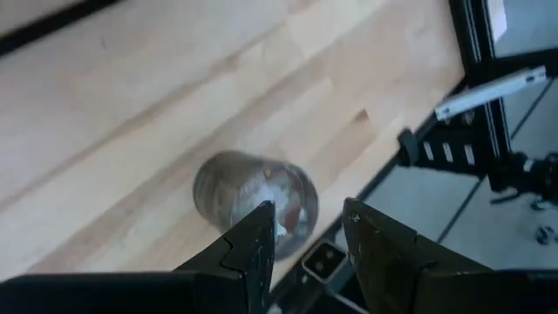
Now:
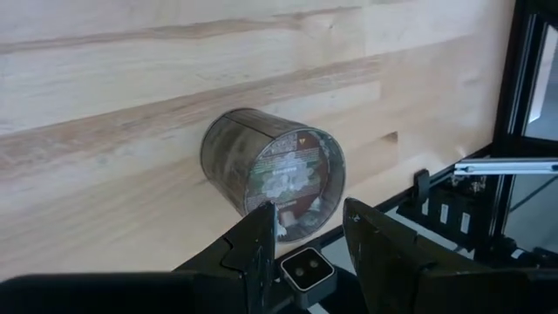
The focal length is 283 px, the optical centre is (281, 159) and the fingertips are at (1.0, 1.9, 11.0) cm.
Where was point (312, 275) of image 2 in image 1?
[330, 265]
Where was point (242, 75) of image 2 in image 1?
[204, 129]
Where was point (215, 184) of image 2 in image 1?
[215, 227]
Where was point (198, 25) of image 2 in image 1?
[150, 108]
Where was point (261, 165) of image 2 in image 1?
[241, 207]
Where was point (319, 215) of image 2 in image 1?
[307, 223]
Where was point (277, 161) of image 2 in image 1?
[254, 197]
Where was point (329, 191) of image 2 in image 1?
[308, 202]
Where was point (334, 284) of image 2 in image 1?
[350, 269]
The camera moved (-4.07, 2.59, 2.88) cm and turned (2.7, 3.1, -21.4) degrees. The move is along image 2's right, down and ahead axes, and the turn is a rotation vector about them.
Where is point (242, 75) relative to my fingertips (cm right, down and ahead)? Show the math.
In image 1: (204, 129)
Lens distortion: small
Without the rotation = (204, 129) rotated by (-2.7, -3.1, 21.4) degrees = (202, 113)
Shift in x = 202 - 242 = -40 px
Pixels from centre = 202 - 281 = -79 px
Depth = (focal length × move right - pixels from centre × move ahead) / shift = (283 × (-4.07) - (-79) × 2.88) / (-40) = (-1151.81 - (-227.52)) / (-40) = -924.29 / (-40) = 23.1 cm
Right of the camera = (x - centre x) × depth / focal length = (242 - 281) × 23.1 / 283 = -3.2 cm
Down from the camera = (y - centre y) × depth / focal length = (75 - 159) × 23.1 / 283 = -6.9 cm
Offset = (right, down, depth) - fingertips = (-3.2, -6.9, 23.1) - (1.0, 1.9, 11.0) = (-4.2, -8.8, 12.1) cm
Would closing now pinch that exact spot? no
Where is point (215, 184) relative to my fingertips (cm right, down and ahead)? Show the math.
In image 1: (215, 227)
Lens distortion: small
Without the rotation = (215, 227) rotated by (-2.7, -3.1, 21.4) degrees = (175, 210)
Shift in x = 175 - 215 = -40 px
Pixels from centre = 175 - 281 = -106 px
Depth = (focal length × move right - pixels from centre × move ahead) / shift = (283 × (-4.07) - (-106) × 2.88) / (-40) = (-1151.81 - (-305.28)) / (-40) = -846.53 / (-40) = 21.2 cm
Right of the camera = (x - centre x) × depth / focal length = (215 - 281) × 21.2 / 283 = -4.9 cm
Down from the camera = (y - centre y) × depth / focal length = (184 - 159) × 21.2 / 283 = 1.9 cm
Offset = (right, down, depth) - fingertips = (-4.9, 1.9, 21.2) - (1.0, 1.9, 11.0) = (-5.9, 0.0, 10.2) cm
Would closing now pinch that exact spot? no
